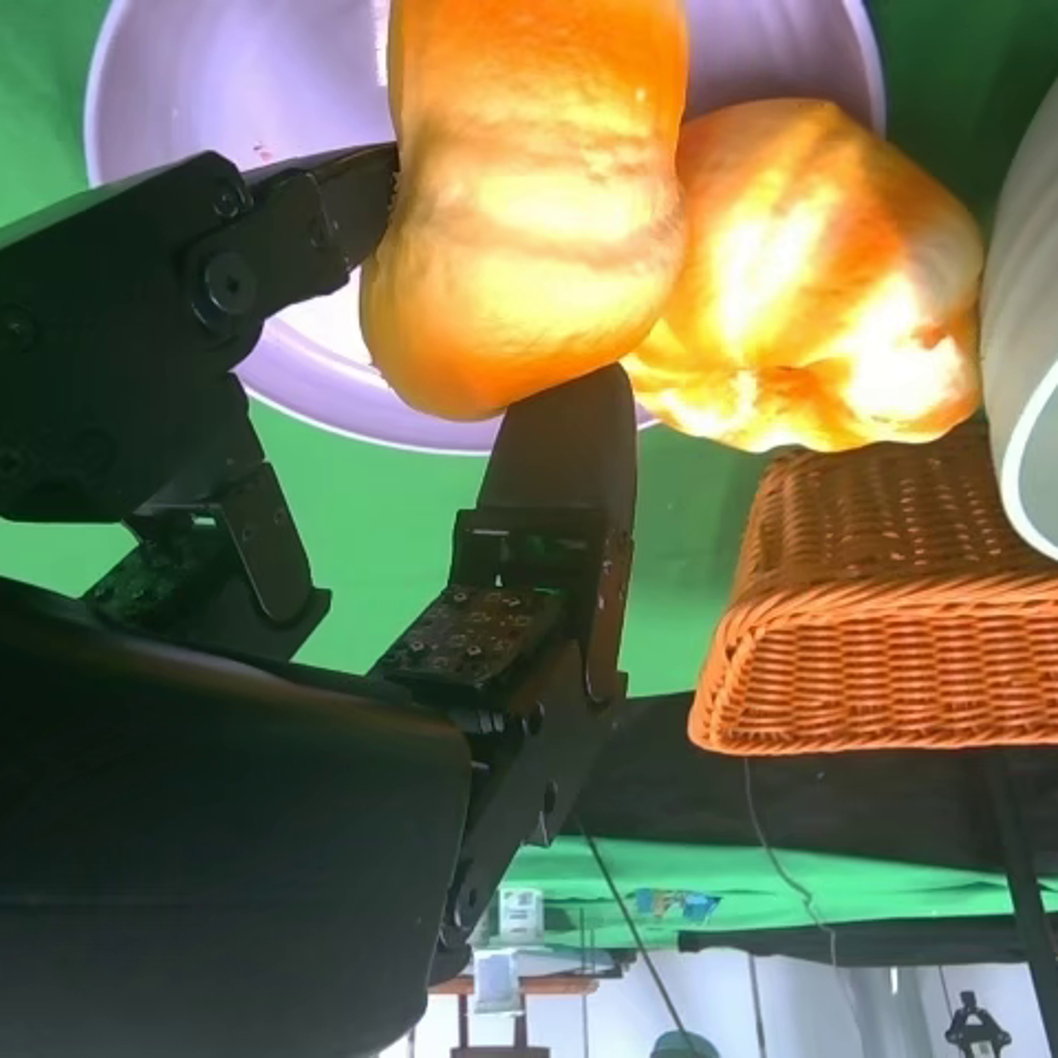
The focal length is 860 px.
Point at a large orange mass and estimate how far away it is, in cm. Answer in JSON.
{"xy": [818, 329], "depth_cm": 19.4}
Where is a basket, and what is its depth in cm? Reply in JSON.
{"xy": [873, 545], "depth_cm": 28.8}
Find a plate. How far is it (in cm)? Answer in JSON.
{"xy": [261, 82], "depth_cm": 20.5}
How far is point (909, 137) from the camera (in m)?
0.22
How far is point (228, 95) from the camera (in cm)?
20.7
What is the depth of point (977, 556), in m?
0.28
